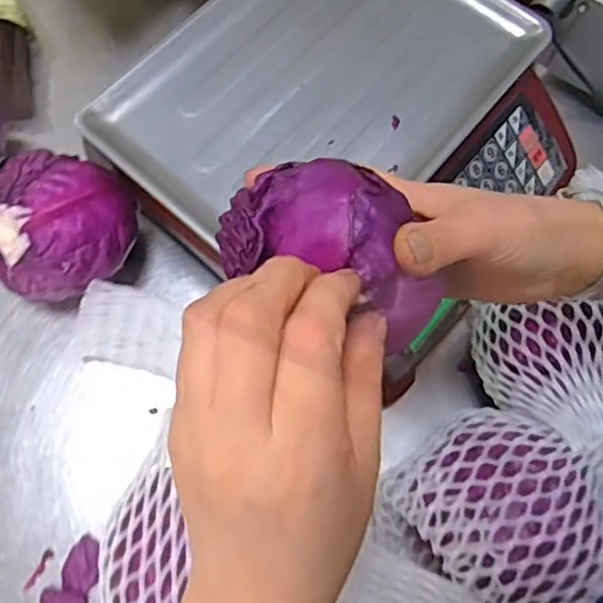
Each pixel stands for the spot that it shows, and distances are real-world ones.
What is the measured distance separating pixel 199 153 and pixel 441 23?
235mm

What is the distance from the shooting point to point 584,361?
432 mm

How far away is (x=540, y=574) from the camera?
1.336ft

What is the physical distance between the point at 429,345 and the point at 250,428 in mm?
339

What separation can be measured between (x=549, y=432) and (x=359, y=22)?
1.164 ft

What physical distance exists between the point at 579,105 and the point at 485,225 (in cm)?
44.3

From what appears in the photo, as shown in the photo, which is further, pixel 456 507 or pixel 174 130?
pixel 174 130

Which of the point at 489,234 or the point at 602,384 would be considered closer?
the point at 489,234

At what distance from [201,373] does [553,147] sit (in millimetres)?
461

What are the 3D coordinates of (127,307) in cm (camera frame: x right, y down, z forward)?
(-13.9, 0.3, 49.1)

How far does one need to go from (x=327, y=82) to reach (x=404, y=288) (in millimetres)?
292

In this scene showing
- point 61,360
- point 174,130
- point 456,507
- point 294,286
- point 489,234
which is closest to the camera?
point 294,286

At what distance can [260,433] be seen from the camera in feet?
0.653

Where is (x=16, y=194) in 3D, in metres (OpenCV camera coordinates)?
(-0.212, -0.080, 0.445)

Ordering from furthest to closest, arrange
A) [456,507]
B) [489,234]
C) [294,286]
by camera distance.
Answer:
1. [456,507]
2. [489,234]
3. [294,286]

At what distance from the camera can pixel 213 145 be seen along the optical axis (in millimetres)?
466

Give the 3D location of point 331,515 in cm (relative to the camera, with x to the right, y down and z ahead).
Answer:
(1.0, 6.8, 21.0)

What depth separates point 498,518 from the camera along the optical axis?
41.1 centimetres

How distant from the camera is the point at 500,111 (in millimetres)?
496

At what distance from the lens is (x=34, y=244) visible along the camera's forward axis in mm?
445

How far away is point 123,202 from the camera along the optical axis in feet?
1.571

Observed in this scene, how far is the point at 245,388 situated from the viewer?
197 mm

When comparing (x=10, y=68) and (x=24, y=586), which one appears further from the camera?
(x=10, y=68)
